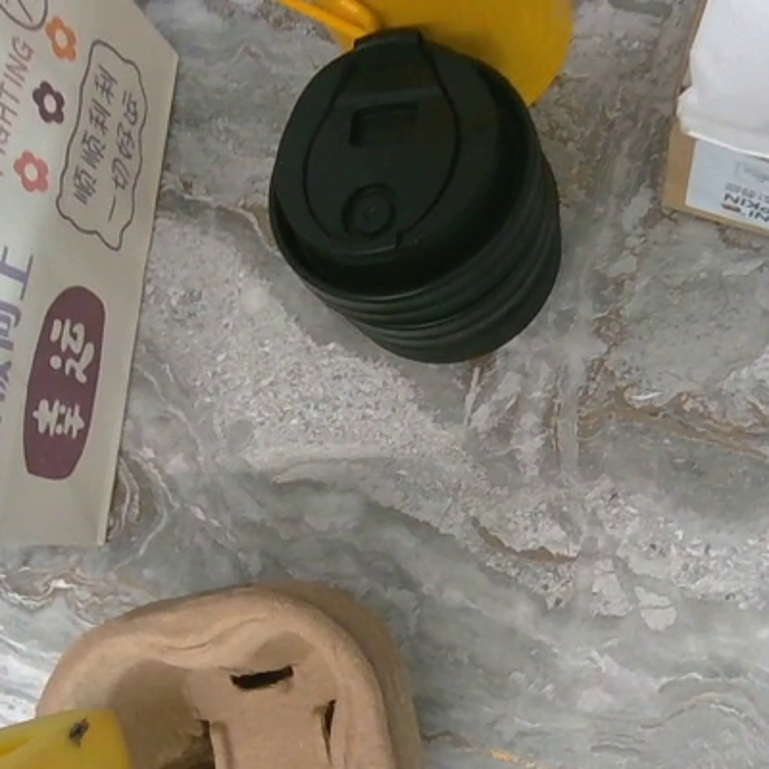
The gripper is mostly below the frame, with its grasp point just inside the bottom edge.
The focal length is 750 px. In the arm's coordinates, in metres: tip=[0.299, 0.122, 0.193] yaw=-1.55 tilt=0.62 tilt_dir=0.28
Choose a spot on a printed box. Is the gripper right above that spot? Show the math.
Printed box: pixel (20, 120)
Where the gripper would land: (585, 633)
Error right in the picture ~ -0.169 m
Error up in the picture ~ 0.169 m
Picture right, in the arm's axes = (cos(yaw), sin(yaw)) = (cos(-1.55), sin(-1.55)) = (0.021, -1.000)
Picture up, in the arm's axes = (-sin(yaw), cos(yaw)) = (1.000, 0.021)
Move = error right * picture right + error up * picture up = -0.169 * (0.021, -1.000) + 0.169 * (1.000, 0.021) = (0.165, 0.173) m
Goal = tip + move = (0.299, 0.122) + (0.165, 0.173) = (0.464, 0.295) m
Distance to move = sqrt(0.165**2 + 0.173**2) = 0.239 m
Lined up (within 0.02 m)? 0.239 >= 0.02, so no
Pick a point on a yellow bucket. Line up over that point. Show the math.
Yellow bucket: pixel (512, 33)
Where the gripper would land: (585, 633)
Error right in the picture ~ -0.013 m
Error up in the picture ~ 0.201 m
Picture right, in the arm's axes = (cos(yaw), sin(yaw)) = (cos(-1.55), sin(-1.55)) = (0.021, -1.000)
Picture up, in the arm's axes = (-sin(yaw), cos(yaw)) = (1.000, 0.021)
Move = error right * picture right + error up * picture up = -0.013 * (0.021, -1.000) + 0.201 * (1.000, 0.021) = (0.201, 0.017) m
Goal = tip + move = (0.299, 0.122) + (0.201, 0.017) = (0.500, 0.139) m
Distance to move = sqrt(0.201**2 + 0.017**2) = 0.202 m
Lined up already (within 0.02 m)? 0.202 >= 0.02, so no
